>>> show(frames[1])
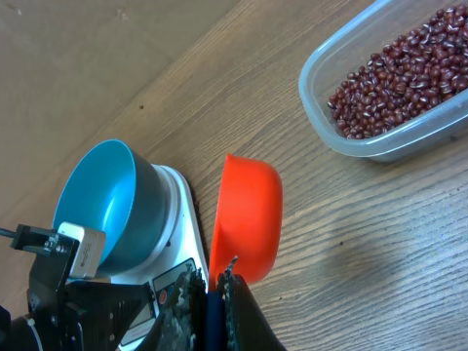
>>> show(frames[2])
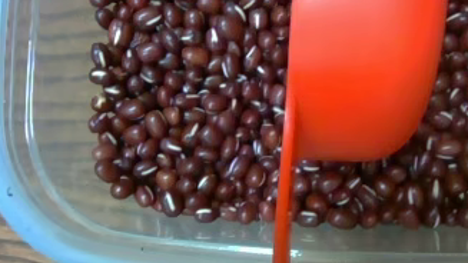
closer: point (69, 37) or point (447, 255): Point (447, 255).
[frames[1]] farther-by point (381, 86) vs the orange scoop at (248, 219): 135 mm.
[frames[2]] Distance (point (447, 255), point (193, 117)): 94 mm.
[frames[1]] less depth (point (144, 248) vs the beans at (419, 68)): The beans at (419, 68).
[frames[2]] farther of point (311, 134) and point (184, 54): Point (184, 54).
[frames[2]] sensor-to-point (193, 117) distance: 143 mm.
